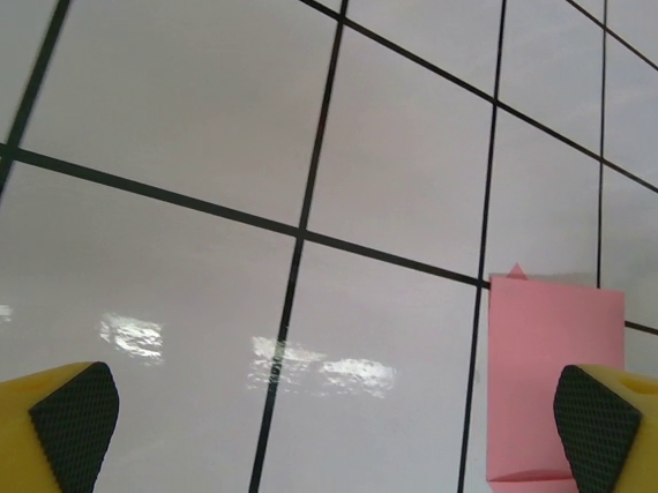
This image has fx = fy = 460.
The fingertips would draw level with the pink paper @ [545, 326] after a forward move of 13 cm.
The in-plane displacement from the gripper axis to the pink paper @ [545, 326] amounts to 11 cm right and 9 cm down.
